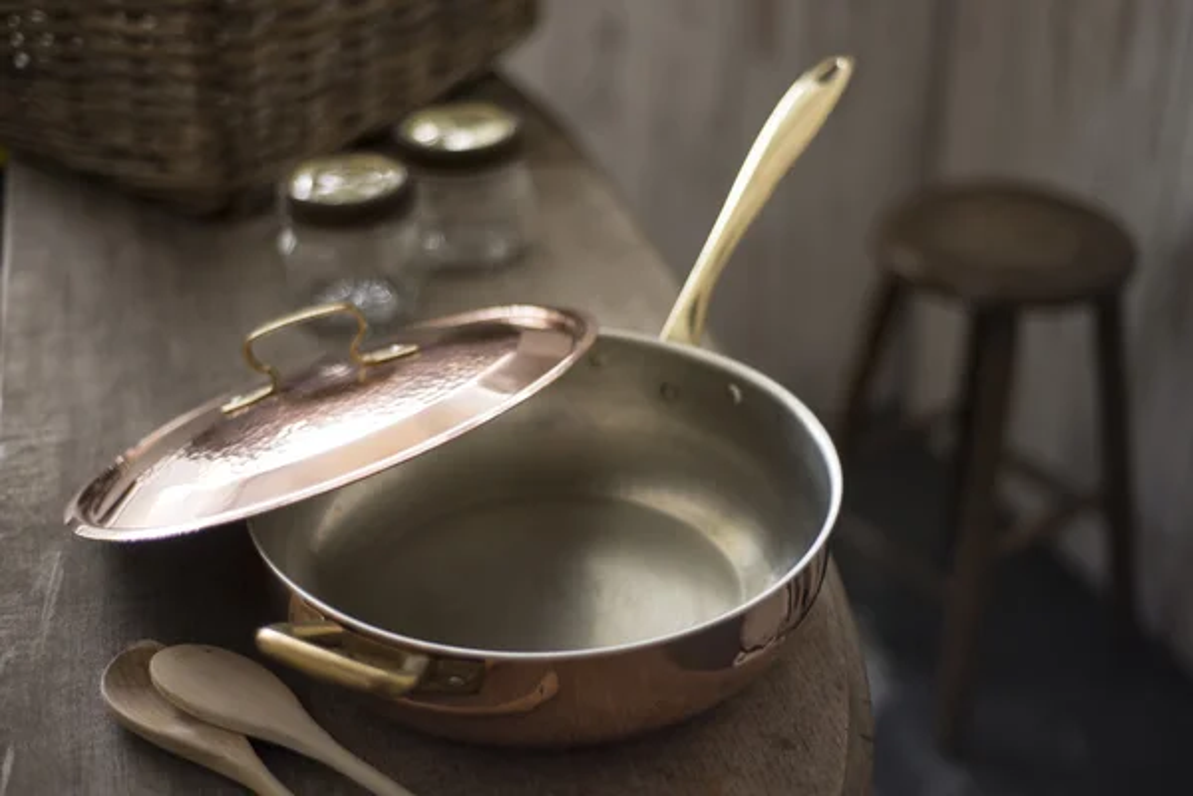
Operator: How far off is the glass jar near (352, 235) from whoever took this picture? No need to be exact. Say it as you would aloud.
Robot: One hundred thirty-two centimetres.
Operator: Which is closer to the camera if you compare the point at (1114, 253) and the point at (370, 207)?
Robot: The point at (370, 207).
Operator: So how far away from us is the point at (199, 558) in this picture? No need to be exact. Say it as you would aloud.
Robot: One hundred thirteen centimetres.
Operator: Can you tell how far the copper pan near (579, 530) is from the camera? No need to be exact. Say it as you would aloud.
Robot: One hundred sixteen centimetres.
